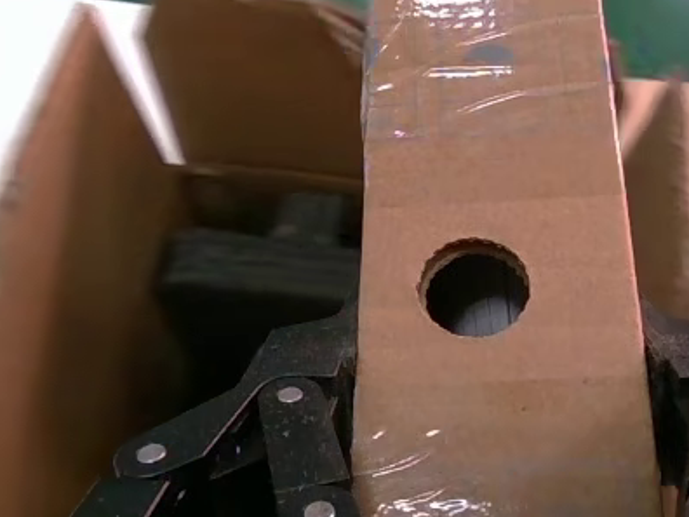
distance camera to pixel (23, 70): 621 millimetres
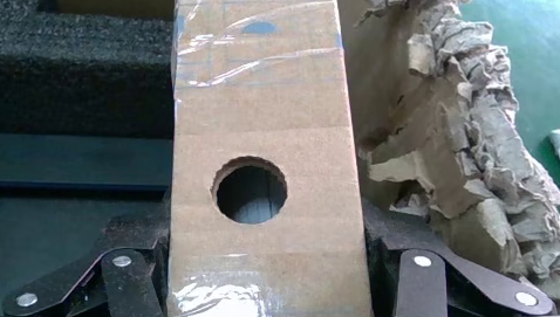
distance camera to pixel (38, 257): 348 millimetres
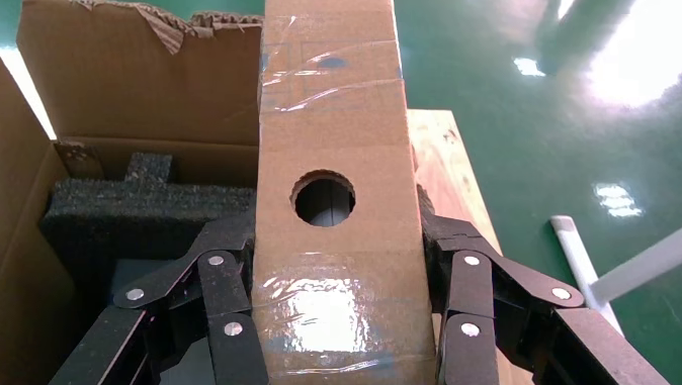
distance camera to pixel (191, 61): 370 millimetres
